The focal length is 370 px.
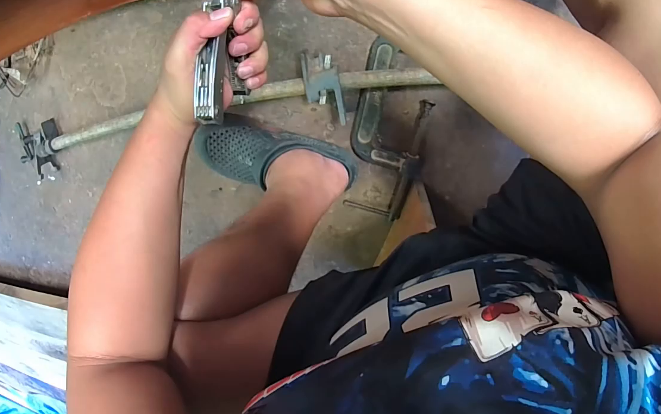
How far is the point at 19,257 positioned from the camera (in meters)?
0.91

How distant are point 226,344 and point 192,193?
450mm

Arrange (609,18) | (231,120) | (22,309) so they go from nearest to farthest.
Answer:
1. (609,18)
2. (231,120)
3. (22,309)

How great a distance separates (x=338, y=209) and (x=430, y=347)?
0.54 m

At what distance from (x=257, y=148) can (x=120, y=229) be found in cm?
34.2

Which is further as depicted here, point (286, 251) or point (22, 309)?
point (22, 309)

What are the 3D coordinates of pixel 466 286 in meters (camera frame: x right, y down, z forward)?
(0.104, 0.060, 0.261)

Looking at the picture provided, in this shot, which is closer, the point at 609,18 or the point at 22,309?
the point at 609,18

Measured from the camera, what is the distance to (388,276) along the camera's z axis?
408 millimetres

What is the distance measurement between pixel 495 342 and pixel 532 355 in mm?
23

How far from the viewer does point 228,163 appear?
60.7 cm

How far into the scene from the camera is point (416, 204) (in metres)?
0.61

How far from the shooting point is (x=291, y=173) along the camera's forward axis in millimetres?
548

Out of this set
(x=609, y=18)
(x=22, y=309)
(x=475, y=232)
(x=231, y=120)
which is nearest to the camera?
(x=609, y=18)

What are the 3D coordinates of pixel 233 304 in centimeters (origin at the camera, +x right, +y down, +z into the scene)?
(-11.2, 11.0, 40.1)

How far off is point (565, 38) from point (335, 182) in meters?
0.44

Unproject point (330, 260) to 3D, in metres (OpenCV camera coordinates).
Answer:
(0.001, 0.113, 0.774)

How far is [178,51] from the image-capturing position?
23.1 centimetres

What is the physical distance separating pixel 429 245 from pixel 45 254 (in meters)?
1.09

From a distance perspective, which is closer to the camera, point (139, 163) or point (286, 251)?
point (139, 163)

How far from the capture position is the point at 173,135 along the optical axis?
283 mm

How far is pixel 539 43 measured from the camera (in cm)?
18.2

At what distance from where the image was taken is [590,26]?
0.27m
